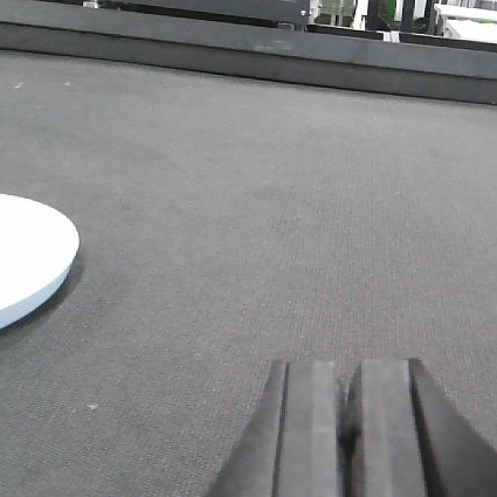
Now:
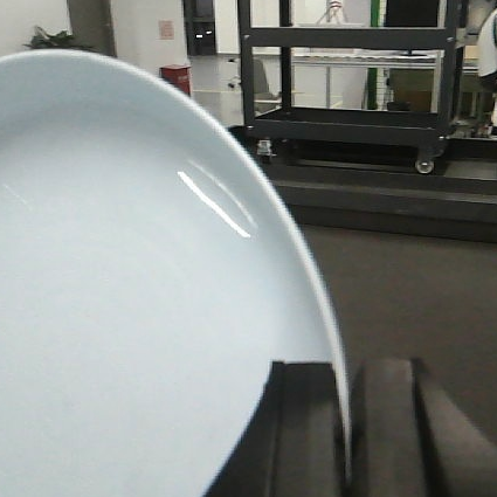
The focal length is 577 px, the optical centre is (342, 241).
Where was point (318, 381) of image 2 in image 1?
on the gripper
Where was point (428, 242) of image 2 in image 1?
[291, 86]
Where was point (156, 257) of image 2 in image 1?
out of view
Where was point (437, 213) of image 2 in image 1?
[301, 53]
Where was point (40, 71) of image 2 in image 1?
out of view
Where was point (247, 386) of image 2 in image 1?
out of view
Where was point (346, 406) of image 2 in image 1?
on the gripper
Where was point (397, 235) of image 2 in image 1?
[254, 80]
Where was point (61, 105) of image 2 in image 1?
out of view
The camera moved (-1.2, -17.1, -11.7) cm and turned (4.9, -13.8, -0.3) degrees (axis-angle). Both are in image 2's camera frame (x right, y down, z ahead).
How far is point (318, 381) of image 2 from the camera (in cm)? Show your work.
Match in image 1: it moves with the camera, so can't triangulate
Depth ≈ 9.8 cm
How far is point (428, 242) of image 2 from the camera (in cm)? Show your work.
Match in image 1: (291, 86)
Lens distortion: small
Without the rotation = (291, 86) rotated by (-4.9, 13.8, 0.3) degrees = (431, 137)
Disparity in y = 137 − 242 = -105 px
Pixels from centre = 137 − 241 = -104 px
Depth = (focal length × move down − pixels from centre × move ahead) / disparity = (577 × (-17.1) − (-104) × (-11.7)) / (-105) = (-9866.7 − 1216.8) / (-105) = -11083.5 / (-105) = 105.6 cm
